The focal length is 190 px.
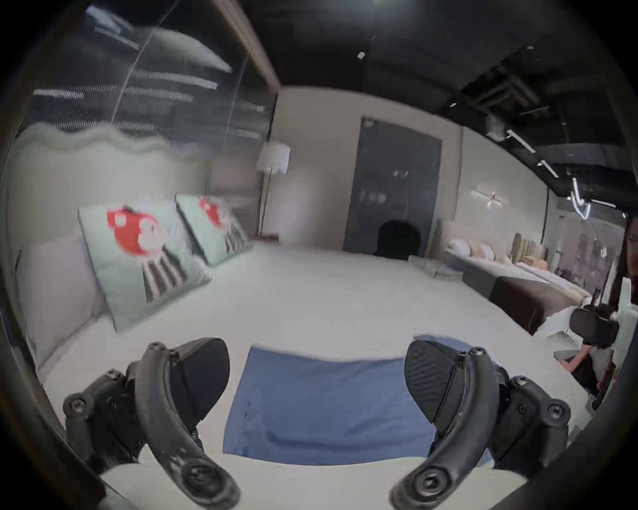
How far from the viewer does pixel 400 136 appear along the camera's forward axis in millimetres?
2443

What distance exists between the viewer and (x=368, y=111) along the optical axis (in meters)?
2.359

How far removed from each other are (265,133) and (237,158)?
93.4 cm

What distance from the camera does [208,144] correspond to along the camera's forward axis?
1.243m

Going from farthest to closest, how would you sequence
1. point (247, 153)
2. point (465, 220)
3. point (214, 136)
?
1. point (465, 220)
2. point (247, 153)
3. point (214, 136)

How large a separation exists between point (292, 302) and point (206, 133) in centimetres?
153.6

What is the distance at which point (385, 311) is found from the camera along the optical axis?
2.077 feet

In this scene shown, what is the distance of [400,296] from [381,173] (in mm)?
2441

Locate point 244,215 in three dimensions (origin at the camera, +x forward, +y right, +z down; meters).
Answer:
(2.297, -0.973, -0.504)

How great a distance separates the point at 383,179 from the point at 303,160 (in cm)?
126.2

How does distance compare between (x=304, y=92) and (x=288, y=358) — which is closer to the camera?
(x=288, y=358)

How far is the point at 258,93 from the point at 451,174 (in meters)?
3.225

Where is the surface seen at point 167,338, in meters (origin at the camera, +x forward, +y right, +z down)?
(0.336, -0.374, 0.208)

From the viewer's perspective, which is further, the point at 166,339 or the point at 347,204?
the point at 347,204

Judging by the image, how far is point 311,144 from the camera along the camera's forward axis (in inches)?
100.91

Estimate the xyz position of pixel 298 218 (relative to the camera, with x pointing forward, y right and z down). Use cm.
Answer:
(286.5, -32.2, -55.3)

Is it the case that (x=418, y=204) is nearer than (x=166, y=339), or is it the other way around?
(x=166, y=339)

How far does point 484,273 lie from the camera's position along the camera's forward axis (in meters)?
1.605

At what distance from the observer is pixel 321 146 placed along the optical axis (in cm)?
256.5

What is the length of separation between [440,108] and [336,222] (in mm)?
2905

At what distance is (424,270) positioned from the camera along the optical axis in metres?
1.149

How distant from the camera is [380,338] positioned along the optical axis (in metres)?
0.480

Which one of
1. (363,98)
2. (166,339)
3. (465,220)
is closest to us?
(166,339)
